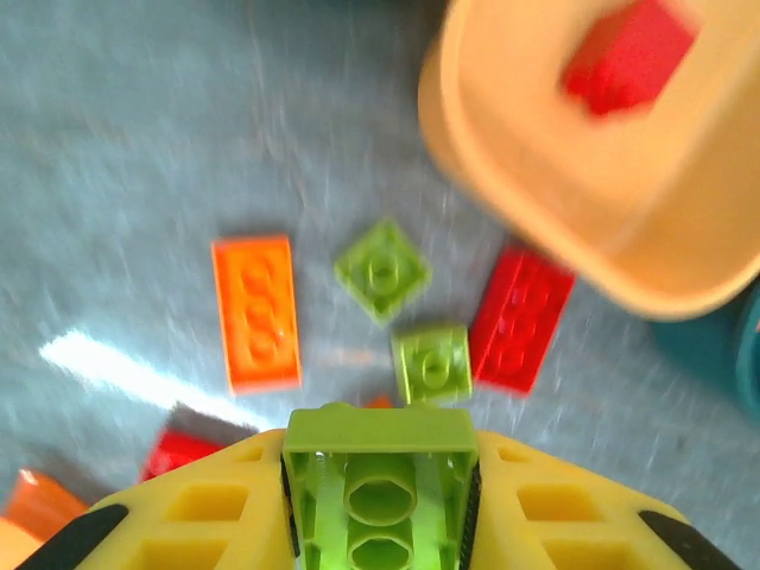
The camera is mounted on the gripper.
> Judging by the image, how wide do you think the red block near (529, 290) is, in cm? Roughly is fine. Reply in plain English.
To grasp the red block near (529, 290), the gripper must open about 4 centimeters.
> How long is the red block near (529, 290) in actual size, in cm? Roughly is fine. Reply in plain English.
End to end, the red block near (529, 290) spans about 6 centimeters.
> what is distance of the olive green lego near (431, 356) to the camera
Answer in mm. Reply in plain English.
From the viewpoint of this photo, the olive green lego near (431, 356) is 215 millimeters away.
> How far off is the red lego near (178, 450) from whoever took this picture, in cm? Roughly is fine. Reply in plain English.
The camera sees the red lego near (178, 450) at a depth of 20 centimeters.
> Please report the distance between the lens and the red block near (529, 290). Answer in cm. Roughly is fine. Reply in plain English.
The distance between the lens and the red block near (529, 290) is 22 centimeters.
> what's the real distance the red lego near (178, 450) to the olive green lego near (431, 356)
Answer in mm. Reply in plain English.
The direct distance between the red lego near (178, 450) and the olive green lego near (431, 356) works out to 119 millimeters.
